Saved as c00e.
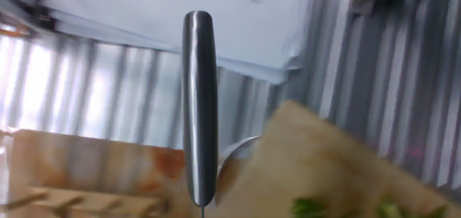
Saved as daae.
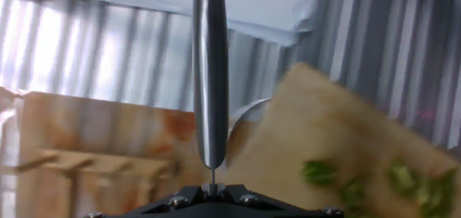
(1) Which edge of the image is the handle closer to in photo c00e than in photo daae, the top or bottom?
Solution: bottom
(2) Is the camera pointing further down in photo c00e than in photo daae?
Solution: no
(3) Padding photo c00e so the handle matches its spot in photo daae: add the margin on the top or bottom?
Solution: bottom
